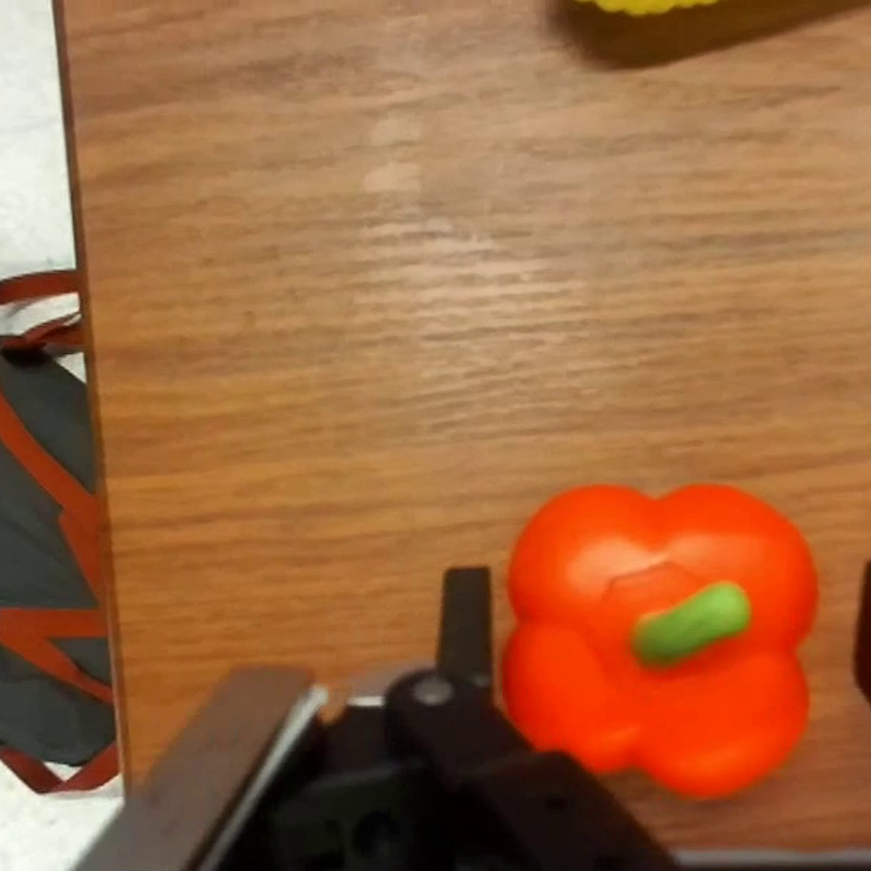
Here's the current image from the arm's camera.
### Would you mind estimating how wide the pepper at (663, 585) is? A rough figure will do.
4 centimeters

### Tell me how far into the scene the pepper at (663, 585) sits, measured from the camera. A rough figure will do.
15 centimeters

